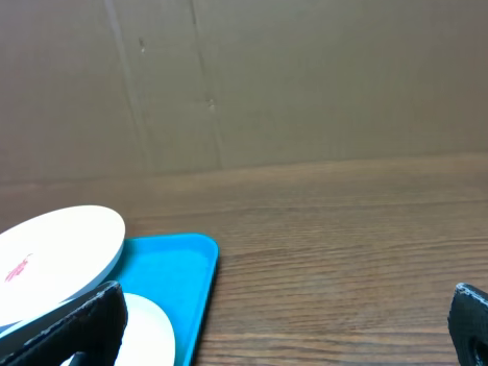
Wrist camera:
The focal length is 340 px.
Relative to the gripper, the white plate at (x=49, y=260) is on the left.
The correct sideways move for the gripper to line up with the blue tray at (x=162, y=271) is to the left.
